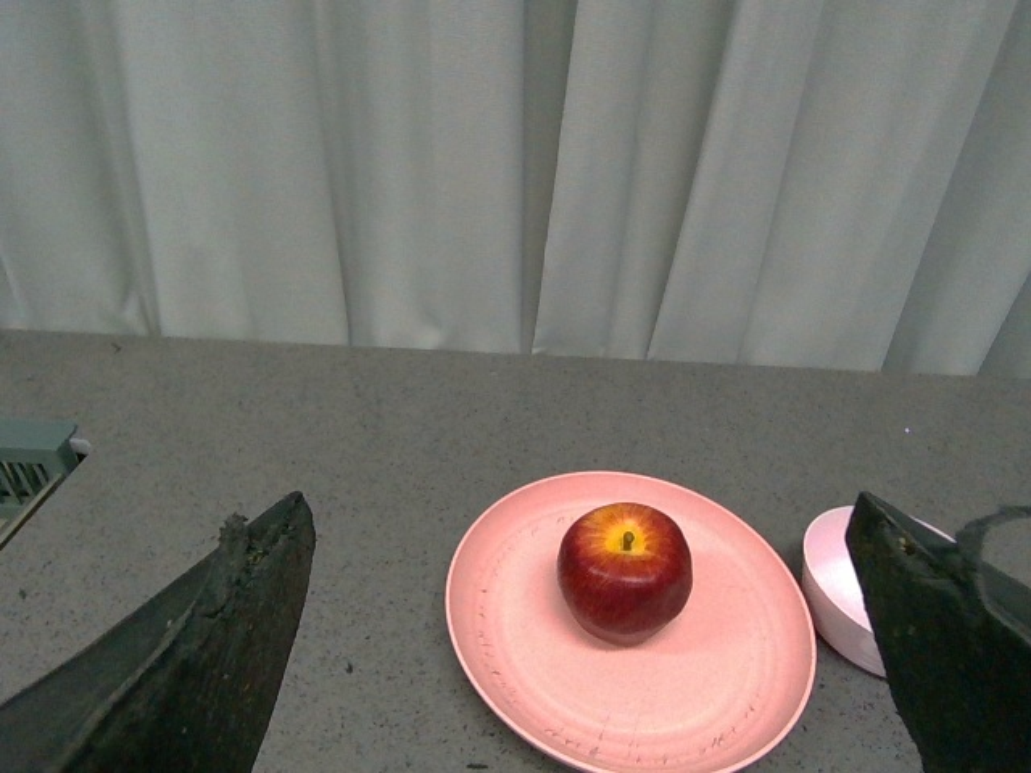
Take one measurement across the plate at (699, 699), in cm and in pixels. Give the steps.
Physical span ≈ 22.2 cm
Edge pixels: (448, 622), (811, 622)
Span in the image = 811 - 448 = 363 px
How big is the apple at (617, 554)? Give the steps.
Physical span ≈ 7.8 cm
Edge pixels: (594, 509), (656, 631)
Span in the image = √((656 - 594)² + (631 - 509)²) = 137 px
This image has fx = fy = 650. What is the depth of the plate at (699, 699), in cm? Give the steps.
Depth = focal length × physical span / span in the image = 650 × 22.2 / 363 = 39.8 cm
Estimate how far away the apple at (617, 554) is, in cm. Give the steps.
Depth = focal length × physical span / span in the image = 650 × 7.8 / 137 = 37.0 cm
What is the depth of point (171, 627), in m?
0.069
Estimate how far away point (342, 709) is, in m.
0.360
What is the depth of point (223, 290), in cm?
68.0
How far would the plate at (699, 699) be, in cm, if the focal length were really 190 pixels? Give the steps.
Depth = focal length × physical span / span in the image = 190 × 22.2 / 363 = 11.6 cm
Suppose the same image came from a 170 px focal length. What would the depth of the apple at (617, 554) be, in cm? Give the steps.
Depth = focal length × physical span / span in the image = 170 × 7.8 / 137 = 9.7 cm
